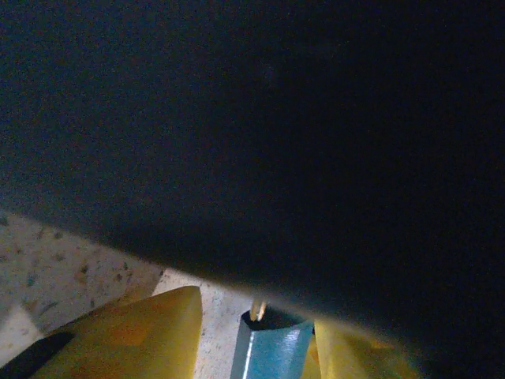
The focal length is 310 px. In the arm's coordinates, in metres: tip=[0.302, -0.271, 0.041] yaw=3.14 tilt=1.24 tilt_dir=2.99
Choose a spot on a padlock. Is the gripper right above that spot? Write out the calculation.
Padlock: pixel (268, 351)
Going straight down, the gripper lands at: (256, 302)
Error right in the image ≈ -0.008 m (measured in the arm's xy plane; from this camera angle, the point appears right of the landing spot)
Error up in the image ≈ -0.010 m
Image right, in the arm's axes = (cos(yaw), sin(yaw)) = (cos(3.14), sin(3.14)) = (-1.000, 0.002)
Image up, in the arm's axes = (-sin(yaw), cos(yaw)) = (-0.002, -1.000)
Move = error right * image right + error up * image up = -0.008 * (-1.000, 0.002) + (-0.010) * (-0.002, -1.000) = (0.008, 0.010) m
New position = tip + move = (0.302, -0.271) + (0.008, 0.010) = (0.310, -0.261) m
Length of the move = sqrt(0.008^2 + 0.010^2) = 0.013 m
Lined up (within 0.02 m)? 0.013 < 0.02, so yes
